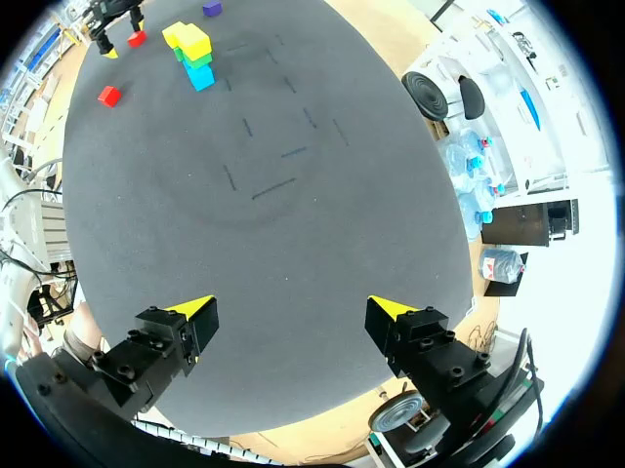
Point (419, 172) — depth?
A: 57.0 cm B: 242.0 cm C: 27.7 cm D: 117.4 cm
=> C: 27.7 cm
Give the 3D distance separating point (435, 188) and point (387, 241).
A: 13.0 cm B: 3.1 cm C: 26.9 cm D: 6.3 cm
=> A: 13.0 cm
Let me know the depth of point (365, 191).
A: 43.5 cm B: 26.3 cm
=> B: 26.3 cm
